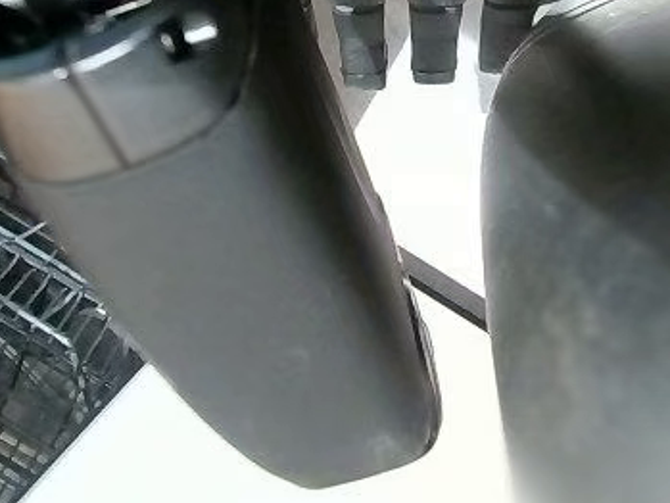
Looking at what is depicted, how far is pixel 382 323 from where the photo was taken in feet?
0.208

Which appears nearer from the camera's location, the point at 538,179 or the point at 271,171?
the point at 271,171

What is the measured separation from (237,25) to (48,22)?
1.4cm

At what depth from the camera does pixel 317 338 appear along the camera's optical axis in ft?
0.197

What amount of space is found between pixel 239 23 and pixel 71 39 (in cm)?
1.2

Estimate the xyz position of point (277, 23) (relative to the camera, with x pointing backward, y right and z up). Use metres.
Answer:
(-0.046, -0.005, 0.019)

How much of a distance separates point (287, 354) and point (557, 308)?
29 millimetres

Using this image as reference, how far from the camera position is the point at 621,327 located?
2.21 inches

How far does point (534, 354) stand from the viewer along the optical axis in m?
0.064

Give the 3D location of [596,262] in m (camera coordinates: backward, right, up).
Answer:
(-0.061, 0.028, -0.001)

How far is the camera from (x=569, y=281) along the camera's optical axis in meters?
0.062

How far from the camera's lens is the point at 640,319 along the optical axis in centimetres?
5.5

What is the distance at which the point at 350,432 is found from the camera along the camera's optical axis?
71mm

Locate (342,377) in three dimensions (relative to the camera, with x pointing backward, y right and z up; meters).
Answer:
(-0.065, 0.001, -0.013)

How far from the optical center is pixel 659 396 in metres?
0.051

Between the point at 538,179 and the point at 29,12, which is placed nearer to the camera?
the point at 29,12

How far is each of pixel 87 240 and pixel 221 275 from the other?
0.011m

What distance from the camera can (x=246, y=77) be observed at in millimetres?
43
